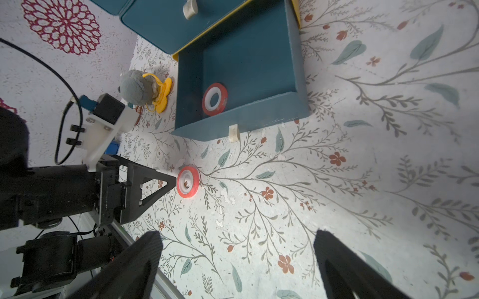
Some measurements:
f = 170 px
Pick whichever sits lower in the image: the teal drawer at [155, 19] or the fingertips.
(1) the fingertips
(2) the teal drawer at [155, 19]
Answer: 1
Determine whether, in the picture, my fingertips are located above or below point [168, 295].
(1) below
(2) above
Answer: 2
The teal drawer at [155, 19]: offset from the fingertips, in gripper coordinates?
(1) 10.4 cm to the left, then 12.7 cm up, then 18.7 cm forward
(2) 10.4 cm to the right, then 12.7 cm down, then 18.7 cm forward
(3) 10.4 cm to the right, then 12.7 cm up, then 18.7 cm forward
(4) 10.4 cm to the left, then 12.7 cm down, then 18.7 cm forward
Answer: 1
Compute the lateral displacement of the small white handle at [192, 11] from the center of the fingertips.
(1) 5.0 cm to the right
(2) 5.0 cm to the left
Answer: 2
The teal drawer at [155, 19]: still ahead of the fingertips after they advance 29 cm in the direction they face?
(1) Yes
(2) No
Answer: 2
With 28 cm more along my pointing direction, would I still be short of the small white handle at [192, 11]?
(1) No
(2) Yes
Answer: 1
